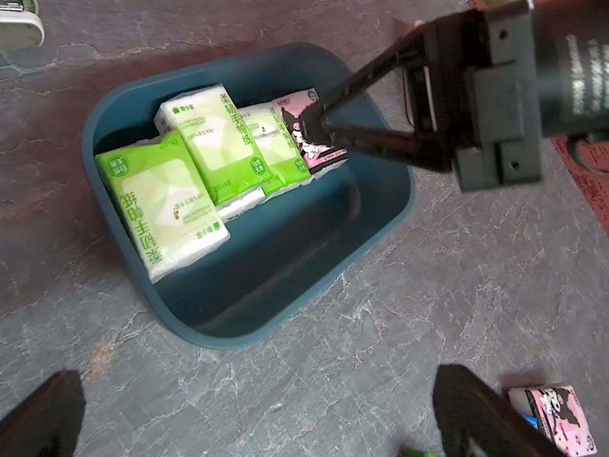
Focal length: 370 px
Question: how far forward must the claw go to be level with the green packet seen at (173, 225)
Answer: 11.5 centimetres

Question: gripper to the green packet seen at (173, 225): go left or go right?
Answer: left

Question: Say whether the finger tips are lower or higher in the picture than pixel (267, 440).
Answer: higher

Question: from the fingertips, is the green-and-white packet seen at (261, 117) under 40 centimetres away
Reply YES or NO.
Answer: YES

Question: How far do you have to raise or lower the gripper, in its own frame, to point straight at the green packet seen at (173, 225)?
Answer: down by 3.1 centimetres

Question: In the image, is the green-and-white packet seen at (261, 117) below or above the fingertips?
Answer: above

